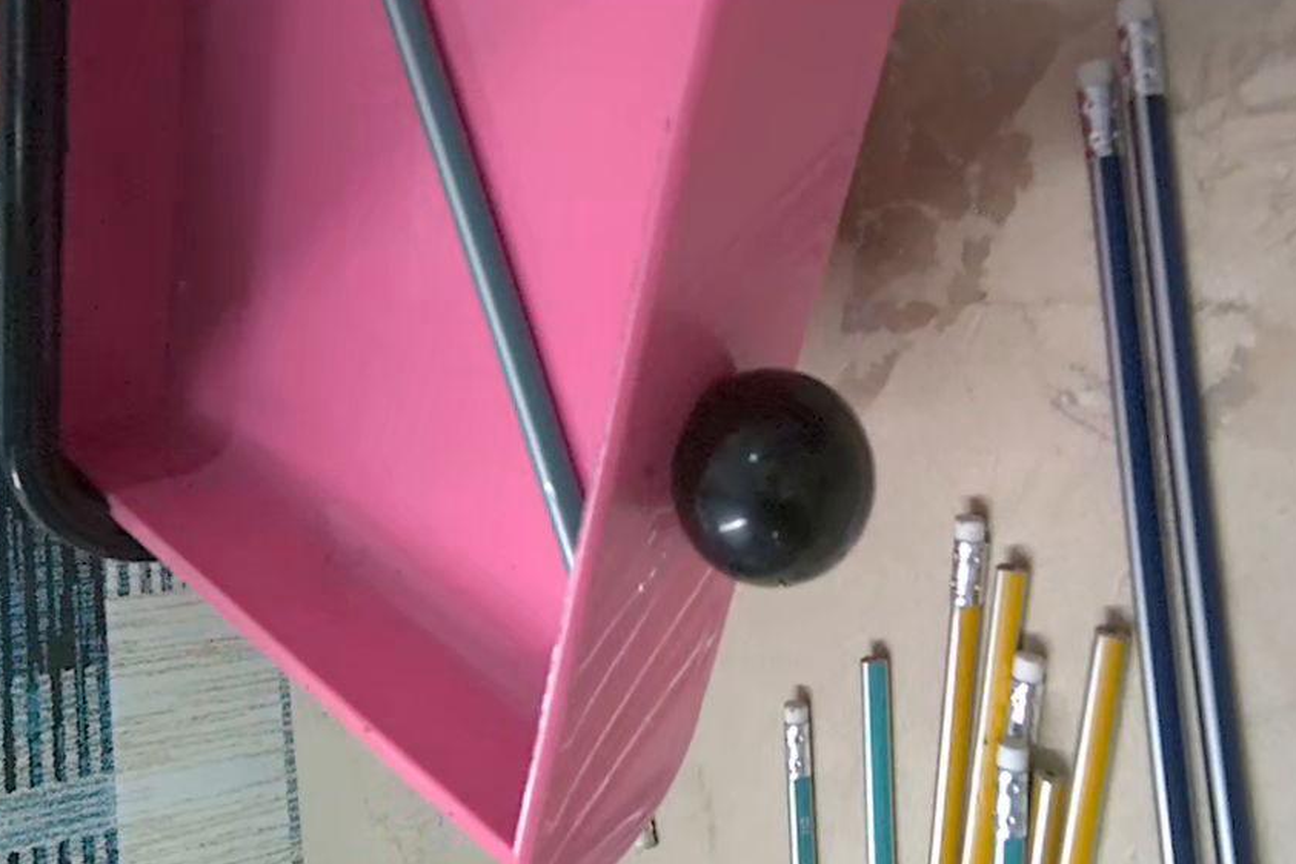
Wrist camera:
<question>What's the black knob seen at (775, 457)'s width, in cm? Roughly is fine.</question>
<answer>3 cm</answer>
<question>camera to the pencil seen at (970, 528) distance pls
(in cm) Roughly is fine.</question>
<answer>25 cm</answer>
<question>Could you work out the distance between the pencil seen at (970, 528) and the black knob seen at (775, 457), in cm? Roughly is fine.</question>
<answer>12 cm</answer>
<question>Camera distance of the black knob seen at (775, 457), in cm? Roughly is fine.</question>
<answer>15 cm</answer>
